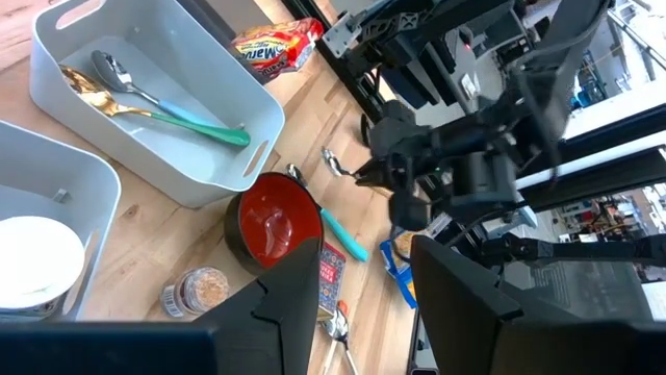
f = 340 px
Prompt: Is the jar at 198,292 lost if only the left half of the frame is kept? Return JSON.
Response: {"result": "no"}

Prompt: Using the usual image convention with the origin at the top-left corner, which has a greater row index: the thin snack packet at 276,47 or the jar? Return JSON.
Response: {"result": "the jar"}

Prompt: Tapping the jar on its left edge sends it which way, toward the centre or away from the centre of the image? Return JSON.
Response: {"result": "toward the centre"}

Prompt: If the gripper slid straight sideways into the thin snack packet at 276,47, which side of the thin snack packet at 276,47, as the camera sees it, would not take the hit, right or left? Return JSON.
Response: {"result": "left"}

